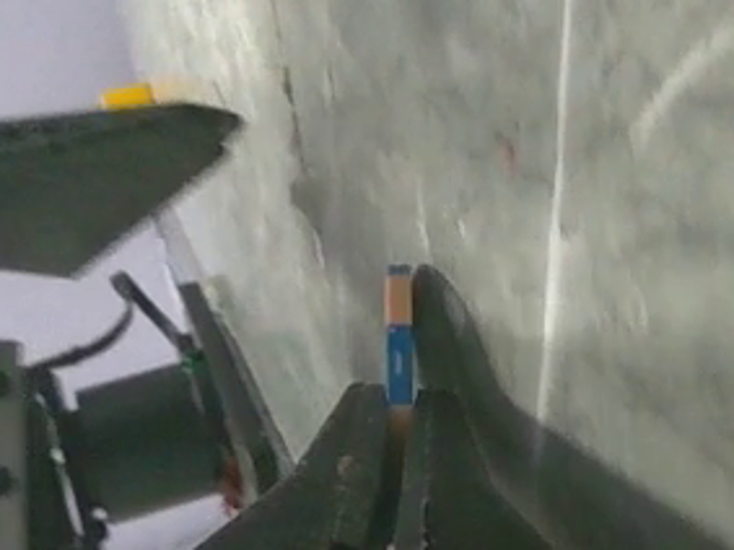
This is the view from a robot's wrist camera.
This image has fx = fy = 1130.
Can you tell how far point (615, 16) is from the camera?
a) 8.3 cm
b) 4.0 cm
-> a)
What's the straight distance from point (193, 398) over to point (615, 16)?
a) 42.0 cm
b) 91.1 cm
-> a)
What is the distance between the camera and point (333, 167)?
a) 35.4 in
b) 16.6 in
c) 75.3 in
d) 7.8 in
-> d)
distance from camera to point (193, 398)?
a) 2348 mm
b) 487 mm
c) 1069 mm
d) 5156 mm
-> b)
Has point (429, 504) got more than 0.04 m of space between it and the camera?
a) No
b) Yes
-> b)
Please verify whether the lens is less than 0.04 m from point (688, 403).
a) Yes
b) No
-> b)
